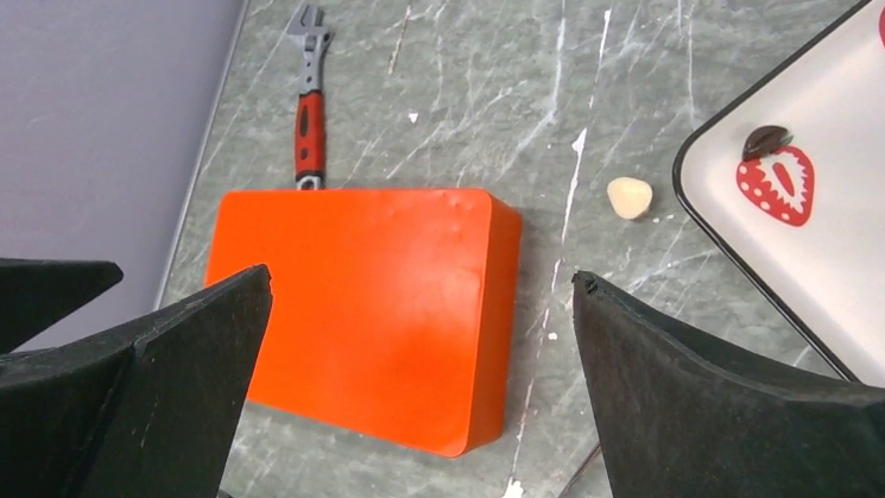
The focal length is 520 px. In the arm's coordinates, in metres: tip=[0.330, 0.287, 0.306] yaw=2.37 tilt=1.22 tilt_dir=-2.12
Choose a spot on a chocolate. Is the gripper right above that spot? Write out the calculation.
Chocolate: pixel (769, 138)
Spot straight below the gripper: (626, 334)
Error right in the picture ≈ 0.112 m
Error up in the picture ≈ 0.131 m
Picture right, in the arm's axes = (cos(yaw), sin(yaw)) = (cos(2.37), sin(2.37)) = (-0.717, 0.697)
Picture up, in the arm's axes = (-sin(yaw), cos(yaw)) = (-0.697, -0.717)
Move = error right × picture right + error up × picture up = 0.112 × (-0.717, 0.697) + 0.131 × (-0.697, -0.717) = (-0.172, -0.016) m
Target = tip + move = (0.330, 0.287) + (-0.172, -0.016) = (0.158, 0.271) m
Distance to move = √((-0.172)² + (-0.016)²) = 0.173 m
Lined up (within 0.02 m)? 0.173 ≥ 0.02, so no
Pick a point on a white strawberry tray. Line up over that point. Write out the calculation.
White strawberry tray: pixel (814, 213)
Spot straight below the gripper: (626, 334)
Error right in the picture ≈ 0.130 m
Error up in the picture ≈ 0.075 m
Picture right, in the arm's axes = (cos(yaw), sin(yaw)) = (cos(2.37), sin(2.37)) = (-0.717, 0.697)
Picture up, in the arm's axes = (-sin(yaw), cos(yaw)) = (-0.697, -0.717)
Move = error right × picture right + error up × picture up = 0.130 × (-0.717, 0.697) + 0.075 × (-0.697, -0.717) = (-0.145, 0.037) m
Target = tip + move = (0.330, 0.287) + (-0.145, 0.037) = (0.185, 0.324) m
Distance to move = √((-0.145)² + 0.037²) = 0.150 m
Lined up already (within 0.02 m)? 0.150 ≥ 0.02, so no
